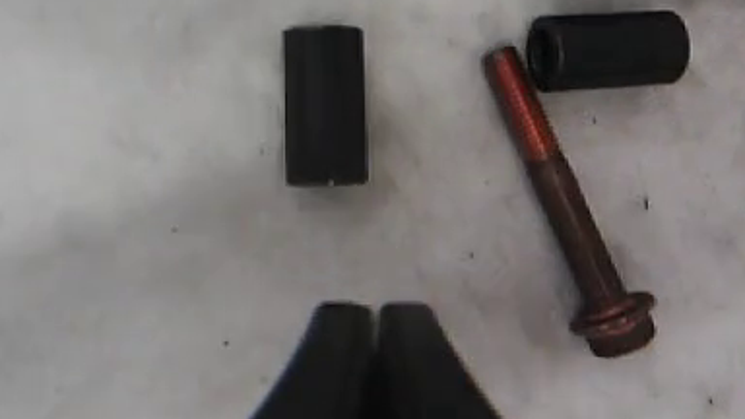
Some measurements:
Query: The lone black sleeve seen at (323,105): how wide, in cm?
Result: 1.7 cm
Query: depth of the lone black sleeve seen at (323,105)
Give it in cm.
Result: 20.2 cm
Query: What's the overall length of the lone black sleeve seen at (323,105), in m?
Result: 0.034 m
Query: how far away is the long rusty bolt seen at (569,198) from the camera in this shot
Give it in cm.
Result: 22.1 cm
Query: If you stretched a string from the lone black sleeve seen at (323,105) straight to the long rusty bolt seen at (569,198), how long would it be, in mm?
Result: 63 mm
